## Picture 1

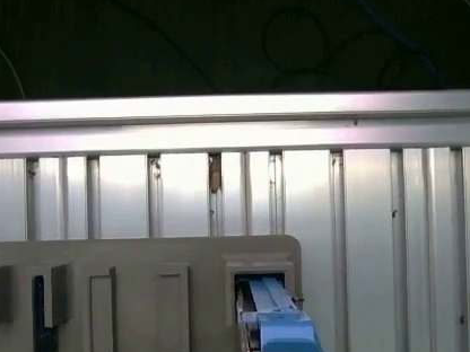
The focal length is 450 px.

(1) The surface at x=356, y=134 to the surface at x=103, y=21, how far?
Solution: 1030 millimeters
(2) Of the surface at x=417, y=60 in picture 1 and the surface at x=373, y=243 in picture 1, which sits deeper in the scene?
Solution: the surface at x=417, y=60 in picture 1
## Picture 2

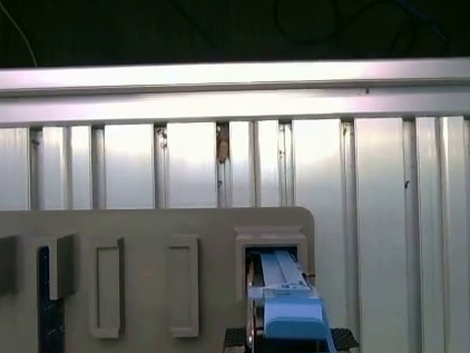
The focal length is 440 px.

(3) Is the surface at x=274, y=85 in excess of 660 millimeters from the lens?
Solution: no
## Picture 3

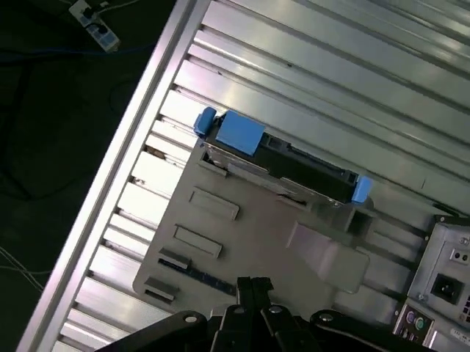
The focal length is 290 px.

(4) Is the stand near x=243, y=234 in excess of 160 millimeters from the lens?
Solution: yes
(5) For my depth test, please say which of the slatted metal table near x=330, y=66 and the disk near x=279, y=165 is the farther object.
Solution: the slatted metal table
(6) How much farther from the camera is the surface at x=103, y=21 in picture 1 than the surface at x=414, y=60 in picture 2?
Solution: 891 millimeters
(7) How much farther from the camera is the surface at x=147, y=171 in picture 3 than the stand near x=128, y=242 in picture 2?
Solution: 65 millimeters
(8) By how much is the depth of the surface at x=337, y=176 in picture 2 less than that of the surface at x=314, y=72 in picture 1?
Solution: 866 millimeters
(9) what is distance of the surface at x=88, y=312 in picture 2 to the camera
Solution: 275 millimeters
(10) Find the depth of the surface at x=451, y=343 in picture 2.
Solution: 274 millimeters
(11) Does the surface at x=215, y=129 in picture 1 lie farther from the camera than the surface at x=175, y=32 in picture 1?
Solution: no
